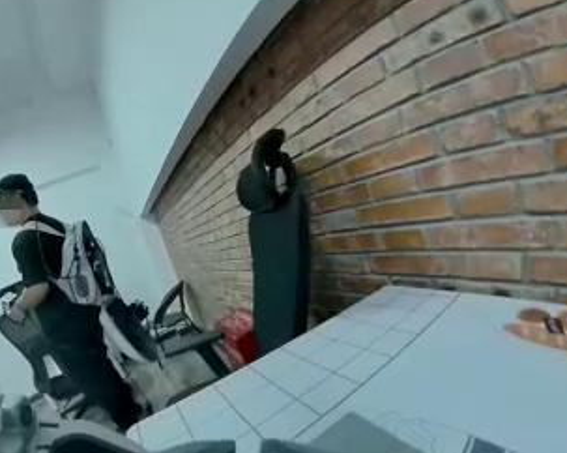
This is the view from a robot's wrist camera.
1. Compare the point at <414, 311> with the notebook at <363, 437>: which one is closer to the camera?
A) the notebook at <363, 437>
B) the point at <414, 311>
A
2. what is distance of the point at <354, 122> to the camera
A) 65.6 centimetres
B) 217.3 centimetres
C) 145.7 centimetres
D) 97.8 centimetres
A
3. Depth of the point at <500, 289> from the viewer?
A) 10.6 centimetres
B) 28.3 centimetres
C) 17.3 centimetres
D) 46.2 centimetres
D
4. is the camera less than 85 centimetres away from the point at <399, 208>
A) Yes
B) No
A
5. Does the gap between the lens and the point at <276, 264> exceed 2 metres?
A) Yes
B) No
B
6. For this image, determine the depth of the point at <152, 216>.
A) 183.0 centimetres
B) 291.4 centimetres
B
